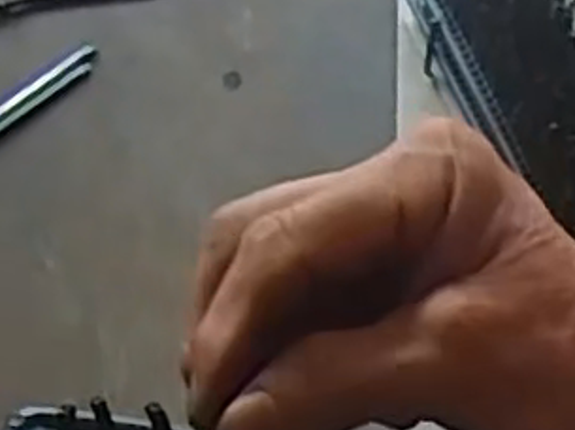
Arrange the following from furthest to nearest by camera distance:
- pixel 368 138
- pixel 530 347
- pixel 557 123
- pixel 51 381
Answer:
pixel 557 123 → pixel 368 138 → pixel 51 381 → pixel 530 347

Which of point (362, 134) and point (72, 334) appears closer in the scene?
point (72, 334)

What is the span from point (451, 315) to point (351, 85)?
0.298 meters

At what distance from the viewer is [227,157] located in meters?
0.515

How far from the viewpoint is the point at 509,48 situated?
3.801ft

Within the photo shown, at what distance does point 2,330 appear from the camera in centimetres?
46.9

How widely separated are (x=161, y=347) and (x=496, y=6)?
32.35 inches

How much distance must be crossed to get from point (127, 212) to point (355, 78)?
0.401 feet

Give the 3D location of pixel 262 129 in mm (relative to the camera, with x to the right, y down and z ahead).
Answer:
(-11, -38, 525)

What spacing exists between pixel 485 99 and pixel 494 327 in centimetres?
91.2

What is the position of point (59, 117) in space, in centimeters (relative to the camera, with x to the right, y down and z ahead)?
(-9.9, -4.2, 53.0)

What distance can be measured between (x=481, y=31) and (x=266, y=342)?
37.73 inches

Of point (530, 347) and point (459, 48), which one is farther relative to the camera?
point (459, 48)

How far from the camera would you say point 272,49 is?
556mm

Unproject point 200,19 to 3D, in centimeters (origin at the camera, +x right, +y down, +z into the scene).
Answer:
(-4.0, -9.1, 56.3)

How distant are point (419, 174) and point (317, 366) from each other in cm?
4.8

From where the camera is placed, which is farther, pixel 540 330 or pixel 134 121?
pixel 134 121

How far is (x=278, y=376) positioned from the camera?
0.837 feet

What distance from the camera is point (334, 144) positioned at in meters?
0.521

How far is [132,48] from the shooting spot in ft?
1.798

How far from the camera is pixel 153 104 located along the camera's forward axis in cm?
53.2

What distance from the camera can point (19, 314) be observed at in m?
0.474

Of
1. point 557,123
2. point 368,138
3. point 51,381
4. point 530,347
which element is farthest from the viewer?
point 557,123
